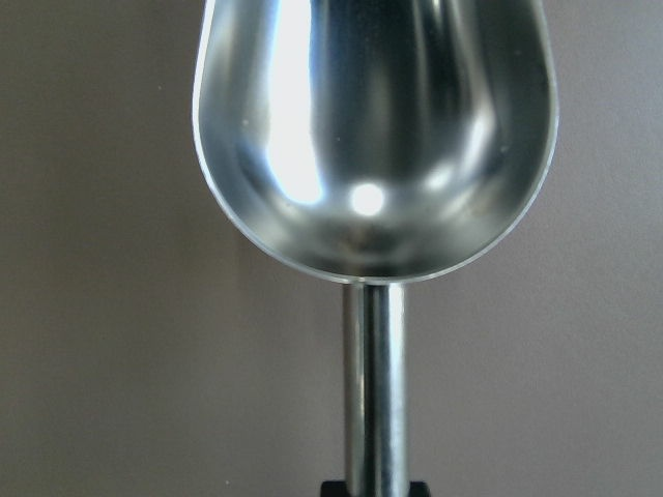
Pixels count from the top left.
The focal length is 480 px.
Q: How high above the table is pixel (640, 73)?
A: It's 0 millimetres up.
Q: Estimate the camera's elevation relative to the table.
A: The camera is at 212 millimetres.
